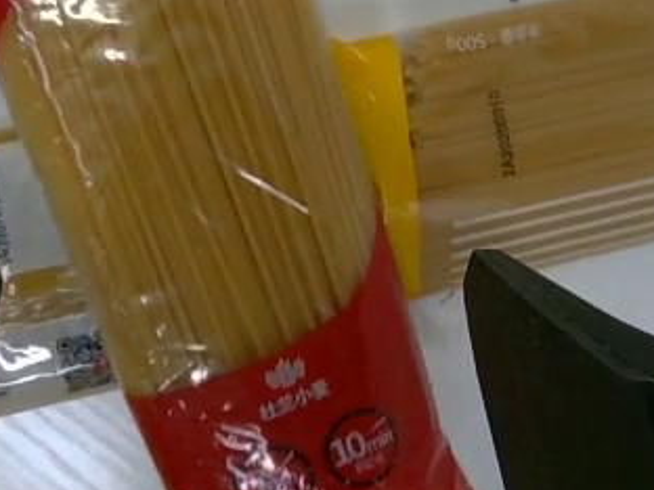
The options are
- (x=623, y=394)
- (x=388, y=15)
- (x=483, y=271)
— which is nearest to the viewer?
(x=623, y=394)

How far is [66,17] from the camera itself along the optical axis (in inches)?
7.13

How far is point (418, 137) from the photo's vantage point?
244 mm

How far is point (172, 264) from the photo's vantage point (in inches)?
7.89

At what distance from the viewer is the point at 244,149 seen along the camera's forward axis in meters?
0.199

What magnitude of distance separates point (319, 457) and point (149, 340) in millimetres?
53

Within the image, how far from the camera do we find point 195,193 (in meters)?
0.198

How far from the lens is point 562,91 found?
0.256 metres

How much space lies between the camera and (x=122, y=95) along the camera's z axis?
0.189 meters

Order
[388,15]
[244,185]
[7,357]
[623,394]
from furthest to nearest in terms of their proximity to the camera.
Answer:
1. [388,15]
2. [7,357]
3. [244,185]
4. [623,394]

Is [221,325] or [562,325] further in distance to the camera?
[221,325]

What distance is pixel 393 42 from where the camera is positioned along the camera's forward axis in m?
0.236

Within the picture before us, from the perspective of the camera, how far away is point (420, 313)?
28.9 cm

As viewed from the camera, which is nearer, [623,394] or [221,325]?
[623,394]

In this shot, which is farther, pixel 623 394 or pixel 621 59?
pixel 621 59

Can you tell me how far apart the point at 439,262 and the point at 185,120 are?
4.03 inches

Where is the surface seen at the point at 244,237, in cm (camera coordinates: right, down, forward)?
(-2.1, -0.2, 20.3)

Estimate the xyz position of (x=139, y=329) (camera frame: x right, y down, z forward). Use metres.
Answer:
(-0.047, 0.021, 0.204)

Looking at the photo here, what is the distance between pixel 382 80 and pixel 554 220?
0.075 m

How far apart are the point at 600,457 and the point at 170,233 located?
0.411ft

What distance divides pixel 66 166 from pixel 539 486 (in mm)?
129

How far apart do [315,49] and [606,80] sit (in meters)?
0.106

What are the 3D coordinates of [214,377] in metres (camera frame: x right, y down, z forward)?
(-0.028, 0.033, 0.207)
